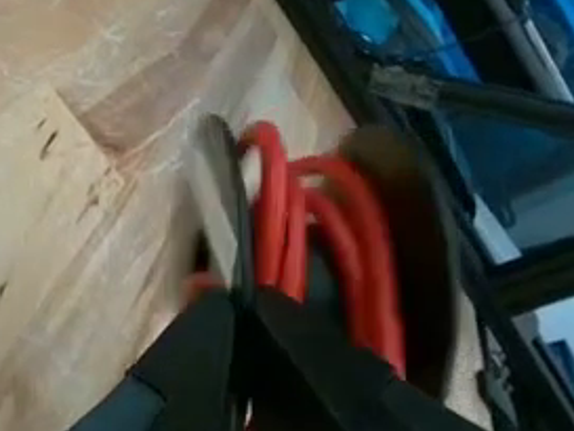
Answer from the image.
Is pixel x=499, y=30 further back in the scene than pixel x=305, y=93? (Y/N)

Y

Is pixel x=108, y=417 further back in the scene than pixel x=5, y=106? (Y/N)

N

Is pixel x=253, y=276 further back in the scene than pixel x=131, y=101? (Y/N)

N

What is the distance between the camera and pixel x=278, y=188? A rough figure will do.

About 12 centimetres

